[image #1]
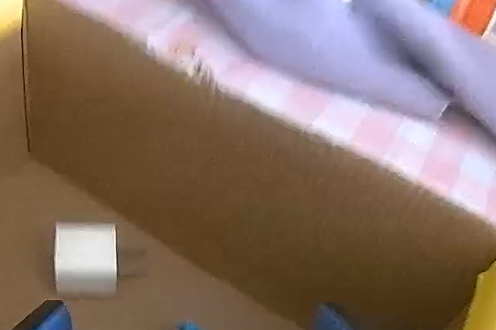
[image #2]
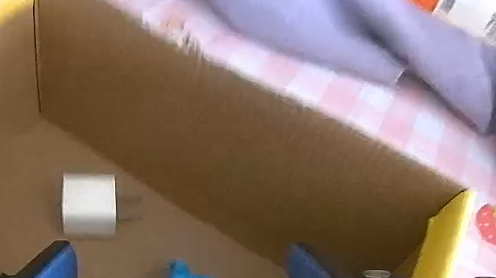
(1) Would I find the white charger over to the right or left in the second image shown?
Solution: left
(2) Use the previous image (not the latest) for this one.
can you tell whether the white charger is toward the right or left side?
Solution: left
